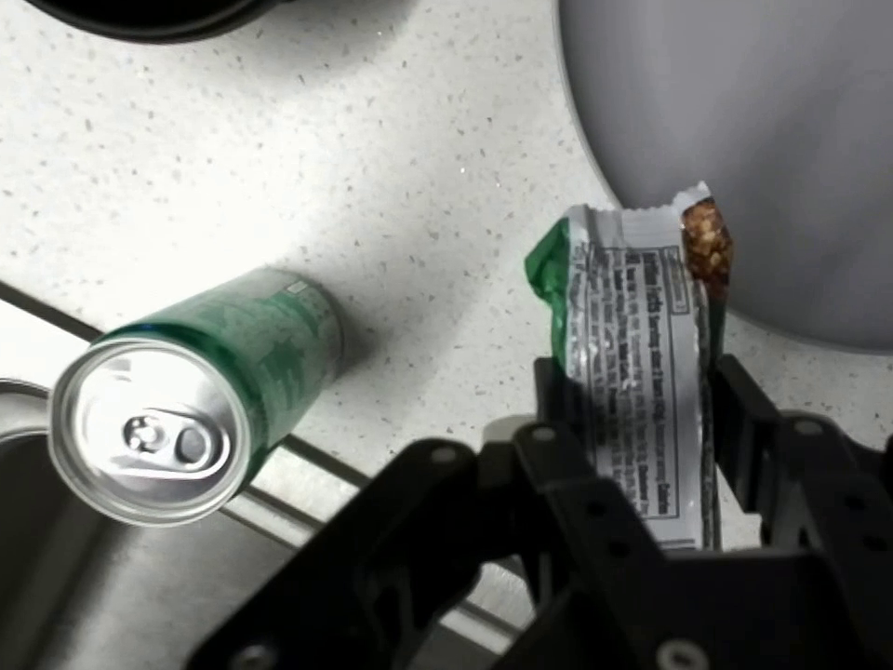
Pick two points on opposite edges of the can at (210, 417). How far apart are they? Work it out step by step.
Actual span ≈ 5.5 cm
Opposite edges: (163, 308), (241, 489)
Span in the image = √((241 - 163)² + (489 - 308)²) = 197 px
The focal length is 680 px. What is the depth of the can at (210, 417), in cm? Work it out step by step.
Distance = focal length × actual span / span in the image = 680 × 5.5 / 197 = 19.0 cm
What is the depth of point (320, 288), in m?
0.28
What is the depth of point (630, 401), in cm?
15.6
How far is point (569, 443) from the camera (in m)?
0.12
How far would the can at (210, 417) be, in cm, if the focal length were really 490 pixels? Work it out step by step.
Distance = focal length × actual span / span in the image = 490 × 5.5 / 197 = 13.7 cm
